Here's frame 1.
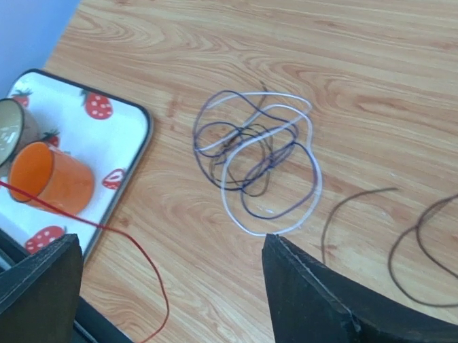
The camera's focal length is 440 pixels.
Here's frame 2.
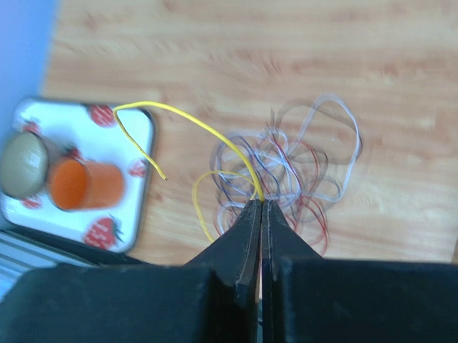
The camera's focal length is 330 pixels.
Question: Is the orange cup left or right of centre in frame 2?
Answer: left

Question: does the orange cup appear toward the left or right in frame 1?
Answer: left

